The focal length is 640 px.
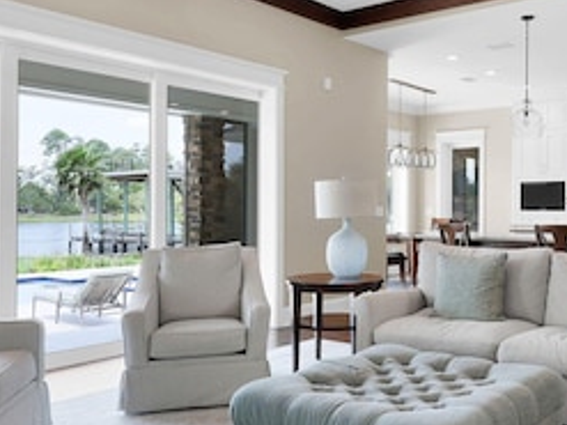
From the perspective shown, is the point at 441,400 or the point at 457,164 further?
the point at 457,164

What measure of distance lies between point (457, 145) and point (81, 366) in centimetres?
731

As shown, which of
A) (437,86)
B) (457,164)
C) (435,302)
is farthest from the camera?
(457,164)

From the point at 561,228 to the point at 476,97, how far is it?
4.64 meters

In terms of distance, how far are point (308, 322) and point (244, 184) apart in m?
1.33

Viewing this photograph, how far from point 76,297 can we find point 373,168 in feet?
9.79

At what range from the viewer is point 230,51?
17.3ft

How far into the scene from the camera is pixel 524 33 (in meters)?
5.69

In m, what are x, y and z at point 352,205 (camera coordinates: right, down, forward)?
(0.49, -0.05, 4.22)

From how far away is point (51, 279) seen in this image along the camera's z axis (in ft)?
15.6

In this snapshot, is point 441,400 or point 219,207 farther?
point 219,207

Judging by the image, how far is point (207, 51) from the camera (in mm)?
5098

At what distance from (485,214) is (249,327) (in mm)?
7064

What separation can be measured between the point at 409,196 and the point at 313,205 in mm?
5324

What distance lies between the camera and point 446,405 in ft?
7.09

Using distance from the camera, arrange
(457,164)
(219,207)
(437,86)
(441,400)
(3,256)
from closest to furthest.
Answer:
(441,400) < (3,256) < (219,207) < (437,86) < (457,164)

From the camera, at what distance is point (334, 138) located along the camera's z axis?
6071mm

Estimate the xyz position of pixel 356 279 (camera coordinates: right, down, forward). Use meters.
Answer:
(0.51, 0.44, 4.17)

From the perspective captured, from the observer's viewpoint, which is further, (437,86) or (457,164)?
(457,164)

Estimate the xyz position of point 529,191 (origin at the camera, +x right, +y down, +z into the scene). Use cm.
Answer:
(366, -31, 891)

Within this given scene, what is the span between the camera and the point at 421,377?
254cm

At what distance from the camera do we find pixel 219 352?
11.8 ft

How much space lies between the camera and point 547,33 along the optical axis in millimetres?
5653
